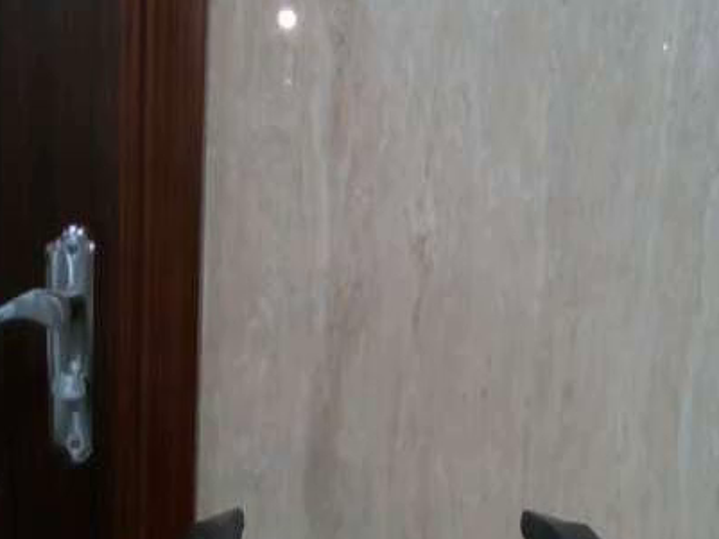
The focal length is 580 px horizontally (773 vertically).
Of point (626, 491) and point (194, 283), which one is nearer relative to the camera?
point (194, 283)

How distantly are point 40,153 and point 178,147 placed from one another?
17.7 cm

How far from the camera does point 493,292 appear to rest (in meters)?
0.425

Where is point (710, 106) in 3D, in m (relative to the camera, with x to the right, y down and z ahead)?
(0.261, -0.090, 0.439)

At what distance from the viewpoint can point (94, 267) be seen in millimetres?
482

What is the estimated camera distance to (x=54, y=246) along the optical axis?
1.568ft

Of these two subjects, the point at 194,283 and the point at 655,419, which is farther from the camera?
the point at 655,419

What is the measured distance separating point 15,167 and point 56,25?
93 millimetres

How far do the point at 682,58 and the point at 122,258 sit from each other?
0.411m

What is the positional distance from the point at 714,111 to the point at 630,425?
18.6 centimetres

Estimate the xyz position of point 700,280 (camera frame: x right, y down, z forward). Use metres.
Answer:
(0.260, 0.007, 0.444)

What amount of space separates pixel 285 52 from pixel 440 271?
15.6 centimetres

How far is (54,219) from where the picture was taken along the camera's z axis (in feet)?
1.580

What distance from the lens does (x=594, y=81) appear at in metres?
0.427

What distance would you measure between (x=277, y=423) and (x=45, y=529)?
246 millimetres

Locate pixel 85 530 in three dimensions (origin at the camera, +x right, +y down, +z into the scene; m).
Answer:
(-0.241, 0.172, 0.492)

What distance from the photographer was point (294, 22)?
0.403 meters

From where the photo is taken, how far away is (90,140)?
48.2cm

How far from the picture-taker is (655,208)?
437 mm

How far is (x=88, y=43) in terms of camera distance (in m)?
0.480
